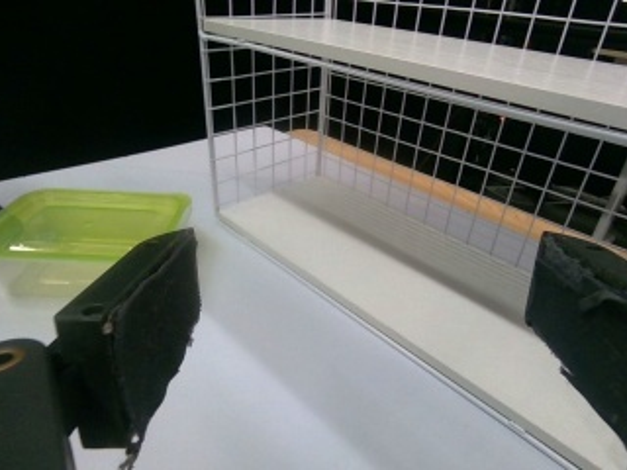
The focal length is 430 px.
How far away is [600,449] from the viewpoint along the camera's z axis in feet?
0.795

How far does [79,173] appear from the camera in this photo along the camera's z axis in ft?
1.815

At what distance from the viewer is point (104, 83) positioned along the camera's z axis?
0.715 meters

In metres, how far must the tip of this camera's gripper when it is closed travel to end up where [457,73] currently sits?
0.172

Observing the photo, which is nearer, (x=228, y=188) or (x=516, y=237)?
(x=516, y=237)

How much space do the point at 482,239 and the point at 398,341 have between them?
185mm

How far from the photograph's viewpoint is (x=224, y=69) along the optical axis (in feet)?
2.585

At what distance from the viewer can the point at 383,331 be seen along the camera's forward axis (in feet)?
1.081

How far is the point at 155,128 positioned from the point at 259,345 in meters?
0.625

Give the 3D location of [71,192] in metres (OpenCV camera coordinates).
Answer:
(-0.228, -0.040, 0.404)

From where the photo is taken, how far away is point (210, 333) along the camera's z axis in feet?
1.069

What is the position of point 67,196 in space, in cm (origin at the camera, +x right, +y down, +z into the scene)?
(-23.1, -3.6, 40.3)

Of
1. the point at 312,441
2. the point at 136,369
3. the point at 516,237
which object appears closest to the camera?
the point at 136,369

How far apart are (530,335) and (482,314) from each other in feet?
0.120

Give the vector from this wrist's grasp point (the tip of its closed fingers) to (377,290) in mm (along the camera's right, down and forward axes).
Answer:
(43, 41, 246)

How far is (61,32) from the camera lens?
0.643 meters

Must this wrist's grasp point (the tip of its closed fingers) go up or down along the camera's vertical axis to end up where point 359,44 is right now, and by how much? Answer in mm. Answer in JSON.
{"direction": "up", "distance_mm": 147}

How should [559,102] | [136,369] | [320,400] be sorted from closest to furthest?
[136,369], [559,102], [320,400]

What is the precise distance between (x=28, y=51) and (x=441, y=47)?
61.2cm

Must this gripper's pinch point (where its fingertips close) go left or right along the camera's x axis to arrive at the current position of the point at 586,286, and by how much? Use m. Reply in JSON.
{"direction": "right", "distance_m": 0.038}

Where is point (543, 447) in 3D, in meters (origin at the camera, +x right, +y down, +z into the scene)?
(0.139, 0.129, 0.253)

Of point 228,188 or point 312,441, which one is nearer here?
point 312,441

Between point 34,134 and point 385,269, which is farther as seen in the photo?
point 34,134

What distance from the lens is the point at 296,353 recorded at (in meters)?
0.313

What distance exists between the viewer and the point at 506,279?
378 mm

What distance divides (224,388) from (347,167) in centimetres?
37.8

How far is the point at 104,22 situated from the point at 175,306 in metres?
0.760
